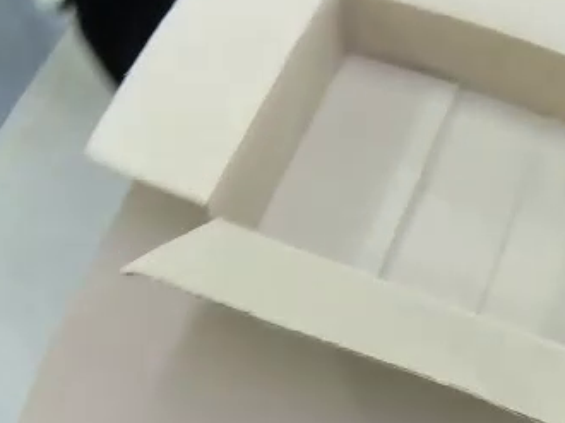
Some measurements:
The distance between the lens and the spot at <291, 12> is 0.53m.
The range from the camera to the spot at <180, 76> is 0.51m.
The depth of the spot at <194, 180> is 0.48m.
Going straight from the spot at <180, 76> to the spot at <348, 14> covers 0.18m.
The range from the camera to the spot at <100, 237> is 1.62m.
